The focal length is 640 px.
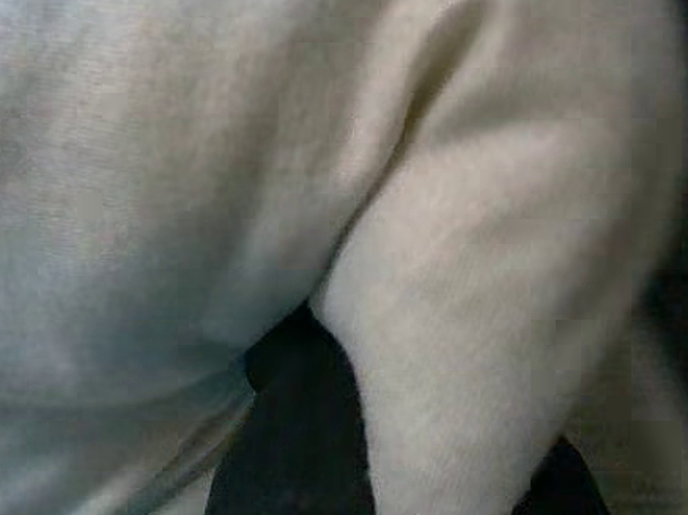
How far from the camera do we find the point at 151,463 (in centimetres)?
9.1

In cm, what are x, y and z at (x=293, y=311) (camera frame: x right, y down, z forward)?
(-0.6, 0.6, 7.1)

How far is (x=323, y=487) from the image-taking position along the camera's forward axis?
0.056 metres

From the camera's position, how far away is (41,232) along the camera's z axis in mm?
60

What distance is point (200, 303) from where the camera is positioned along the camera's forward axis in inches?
2.63

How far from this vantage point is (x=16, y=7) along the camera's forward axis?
0.061m

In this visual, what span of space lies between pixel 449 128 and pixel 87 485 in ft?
0.227

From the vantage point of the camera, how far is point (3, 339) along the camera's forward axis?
0.066 metres

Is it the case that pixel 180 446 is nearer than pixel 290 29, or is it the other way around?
pixel 290 29

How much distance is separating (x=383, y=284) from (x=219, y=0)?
0.099 feet

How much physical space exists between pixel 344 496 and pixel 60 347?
0.033 meters

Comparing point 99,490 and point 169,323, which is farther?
point 99,490

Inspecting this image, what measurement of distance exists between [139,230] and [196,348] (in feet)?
0.061

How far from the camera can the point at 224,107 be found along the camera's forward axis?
0.059 m

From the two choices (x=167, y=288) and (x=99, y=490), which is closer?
(x=167, y=288)

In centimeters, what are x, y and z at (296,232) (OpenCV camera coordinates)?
(-0.5, -0.2, 6.3)

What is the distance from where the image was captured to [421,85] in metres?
0.060

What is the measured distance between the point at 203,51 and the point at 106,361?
34 millimetres

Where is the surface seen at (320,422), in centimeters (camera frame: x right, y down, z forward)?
(-0.2, 1.6, 6.1)

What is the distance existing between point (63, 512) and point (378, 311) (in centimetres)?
6.0

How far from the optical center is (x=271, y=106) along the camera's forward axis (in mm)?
60
